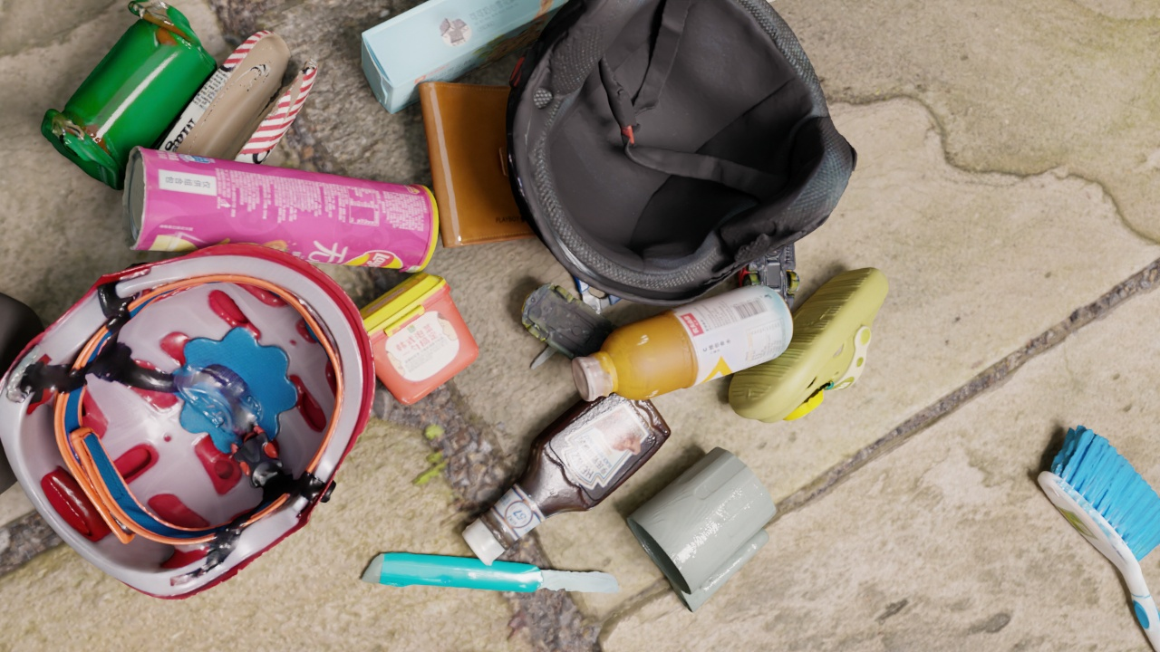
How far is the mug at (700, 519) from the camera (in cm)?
73.3
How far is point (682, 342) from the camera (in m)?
0.660
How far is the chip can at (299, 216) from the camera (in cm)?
61.3
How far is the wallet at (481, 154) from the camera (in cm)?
69.6
